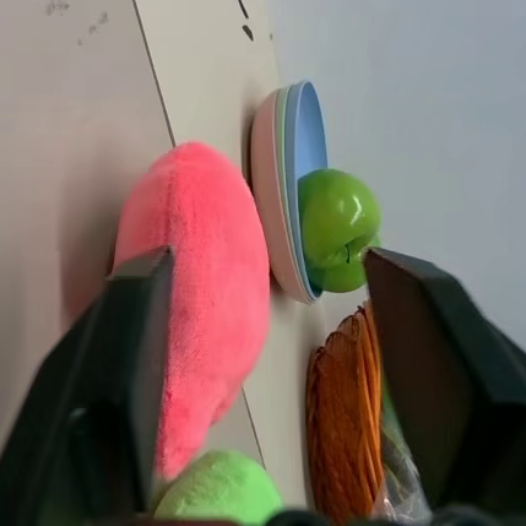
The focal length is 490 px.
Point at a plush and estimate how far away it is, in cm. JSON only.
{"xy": [190, 206], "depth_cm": 13.6}
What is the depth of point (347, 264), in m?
0.377
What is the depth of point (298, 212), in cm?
35.2
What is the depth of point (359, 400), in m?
0.388
